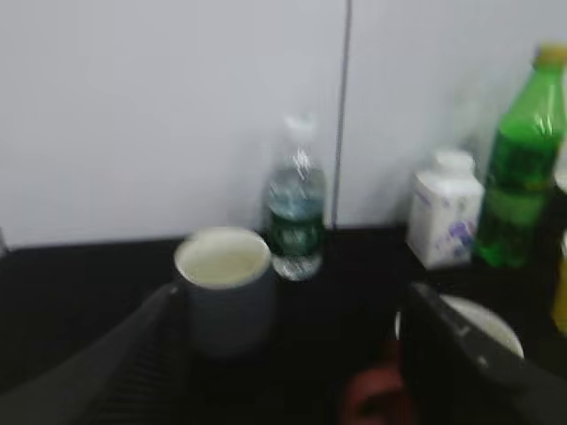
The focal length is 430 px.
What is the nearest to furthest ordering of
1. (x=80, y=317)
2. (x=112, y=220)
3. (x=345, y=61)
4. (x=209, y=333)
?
(x=209, y=333) < (x=80, y=317) < (x=345, y=61) < (x=112, y=220)

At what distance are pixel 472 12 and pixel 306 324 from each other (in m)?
0.363

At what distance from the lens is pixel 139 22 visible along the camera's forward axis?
43.7 cm

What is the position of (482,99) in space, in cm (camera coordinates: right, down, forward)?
(22.8, -11.3, 50.5)

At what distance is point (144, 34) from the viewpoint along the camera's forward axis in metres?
0.443

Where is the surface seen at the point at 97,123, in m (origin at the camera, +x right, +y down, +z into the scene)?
(-0.204, -0.081, 0.480)

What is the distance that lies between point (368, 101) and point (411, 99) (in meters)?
0.050

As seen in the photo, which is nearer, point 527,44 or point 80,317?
point 80,317

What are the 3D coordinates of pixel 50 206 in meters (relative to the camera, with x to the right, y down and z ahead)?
(-0.275, 0.011, 0.519)

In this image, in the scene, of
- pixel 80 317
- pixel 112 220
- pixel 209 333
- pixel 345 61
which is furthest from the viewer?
pixel 112 220

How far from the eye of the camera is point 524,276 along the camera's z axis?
1.536ft

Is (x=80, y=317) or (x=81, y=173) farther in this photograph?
(x=81, y=173)

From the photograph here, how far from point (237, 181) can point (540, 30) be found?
1.229 feet

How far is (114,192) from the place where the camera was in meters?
0.518

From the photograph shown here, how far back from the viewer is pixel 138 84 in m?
0.464

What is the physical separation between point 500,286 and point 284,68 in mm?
321

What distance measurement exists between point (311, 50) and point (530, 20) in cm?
23.7

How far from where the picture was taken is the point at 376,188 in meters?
0.541

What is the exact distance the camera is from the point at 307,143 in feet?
1.392

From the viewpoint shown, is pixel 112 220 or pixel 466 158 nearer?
pixel 466 158

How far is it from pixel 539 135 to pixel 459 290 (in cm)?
17.0

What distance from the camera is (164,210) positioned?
0.533 m

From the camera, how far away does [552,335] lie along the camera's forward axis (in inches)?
15.45
